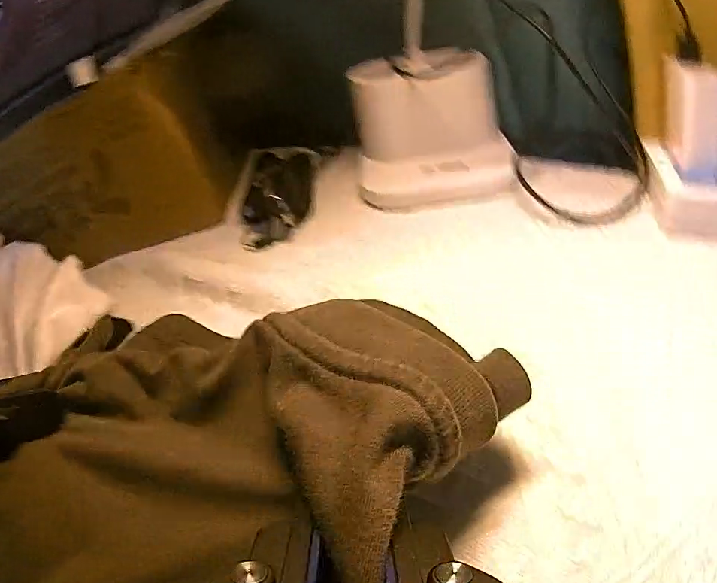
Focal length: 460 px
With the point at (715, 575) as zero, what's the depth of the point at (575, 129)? About 197 millimetres further away.
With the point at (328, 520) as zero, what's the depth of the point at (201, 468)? About 34 millimetres further away.
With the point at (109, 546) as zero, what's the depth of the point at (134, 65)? About 123 millimetres further away.
